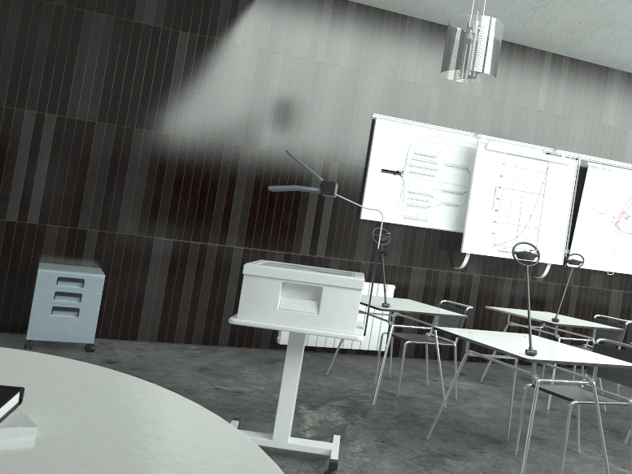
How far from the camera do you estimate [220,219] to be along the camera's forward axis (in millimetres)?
6264

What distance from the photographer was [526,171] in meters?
7.06

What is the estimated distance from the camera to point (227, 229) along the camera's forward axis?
6.29 metres

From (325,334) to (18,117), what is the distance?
12.0 ft

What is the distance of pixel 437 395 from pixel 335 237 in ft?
6.00

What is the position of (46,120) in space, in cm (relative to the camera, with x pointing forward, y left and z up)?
(574, 214, 93)

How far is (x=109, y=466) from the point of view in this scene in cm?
108

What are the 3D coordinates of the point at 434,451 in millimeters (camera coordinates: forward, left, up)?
(4009, -655, -1181)

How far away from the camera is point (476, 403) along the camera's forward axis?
5363 millimetres

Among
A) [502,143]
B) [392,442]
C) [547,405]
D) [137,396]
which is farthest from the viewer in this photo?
[502,143]

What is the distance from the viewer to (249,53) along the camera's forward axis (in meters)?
6.30

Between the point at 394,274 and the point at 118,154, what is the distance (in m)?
2.76

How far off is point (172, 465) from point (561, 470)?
3190 millimetres

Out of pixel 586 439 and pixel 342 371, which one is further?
pixel 342 371

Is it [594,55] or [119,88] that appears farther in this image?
[594,55]

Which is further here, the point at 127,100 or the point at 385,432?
the point at 127,100

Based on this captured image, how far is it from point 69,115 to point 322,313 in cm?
347

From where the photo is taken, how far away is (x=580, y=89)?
7.53 meters

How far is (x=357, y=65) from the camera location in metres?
6.65

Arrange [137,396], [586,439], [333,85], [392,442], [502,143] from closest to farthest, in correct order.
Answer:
[137,396]
[392,442]
[586,439]
[333,85]
[502,143]

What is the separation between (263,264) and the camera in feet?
11.2

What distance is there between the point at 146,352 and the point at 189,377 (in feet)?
2.68

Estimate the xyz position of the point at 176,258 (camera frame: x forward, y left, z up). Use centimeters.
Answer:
(616, 118, -18)
